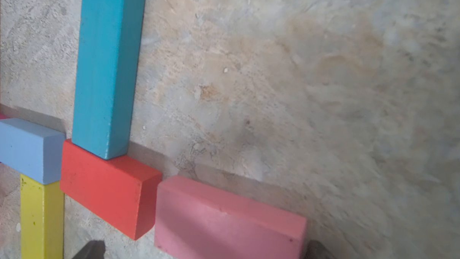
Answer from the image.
The horizontal offset in the image from the tool tip to the red block at (105, 183) is 0.050 metres to the left.
The horizontal offset in the image from the tool tip to the pink block at (227, 243) is 0.009 metres to the right.
The up/down move of the end effector in its own frame that lines it up with the pink block at (227, 243) is 0.001 metres up.
Moving straight along its axis, the tool tip reaches the level of the red block at (105, 183) after 0.037 metres.
